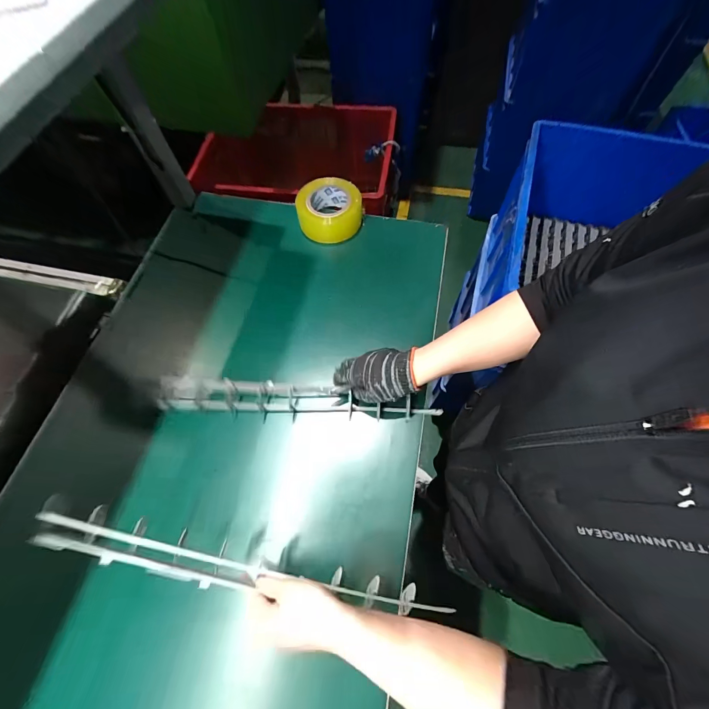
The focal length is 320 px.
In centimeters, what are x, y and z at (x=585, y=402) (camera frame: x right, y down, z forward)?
(15.5, 3.2, 21.5)

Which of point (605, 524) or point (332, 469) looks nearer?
point (605, 524)

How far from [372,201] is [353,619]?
47.92 inches

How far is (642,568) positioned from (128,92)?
33.83 inches

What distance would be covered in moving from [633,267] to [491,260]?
27.83 inches

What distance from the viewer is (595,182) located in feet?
3.421

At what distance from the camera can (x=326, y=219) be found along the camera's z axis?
0.634 metres

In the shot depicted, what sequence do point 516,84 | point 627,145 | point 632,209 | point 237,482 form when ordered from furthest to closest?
point 516,84
point 632,209
point 627,145
point 237,482

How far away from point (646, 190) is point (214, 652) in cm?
177.4

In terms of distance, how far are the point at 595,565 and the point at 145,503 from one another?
20.45 inches

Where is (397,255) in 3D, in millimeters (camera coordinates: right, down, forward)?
(94, -216, 701)

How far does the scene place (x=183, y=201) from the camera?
710 mm

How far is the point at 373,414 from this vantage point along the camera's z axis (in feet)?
1.688

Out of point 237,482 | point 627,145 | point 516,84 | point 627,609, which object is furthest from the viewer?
point 516,84

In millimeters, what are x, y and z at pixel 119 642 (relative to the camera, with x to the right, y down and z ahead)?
(-435, 533, 592)

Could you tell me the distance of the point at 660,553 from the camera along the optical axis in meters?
0.164

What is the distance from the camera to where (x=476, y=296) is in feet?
3.051

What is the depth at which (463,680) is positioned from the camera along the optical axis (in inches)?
10.64

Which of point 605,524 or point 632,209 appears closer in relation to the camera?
point 605,524

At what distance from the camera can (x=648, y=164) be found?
102.5 cm

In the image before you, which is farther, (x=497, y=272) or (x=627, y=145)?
(x=627, y=145)

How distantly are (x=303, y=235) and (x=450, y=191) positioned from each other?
143.5 cm

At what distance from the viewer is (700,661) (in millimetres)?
155
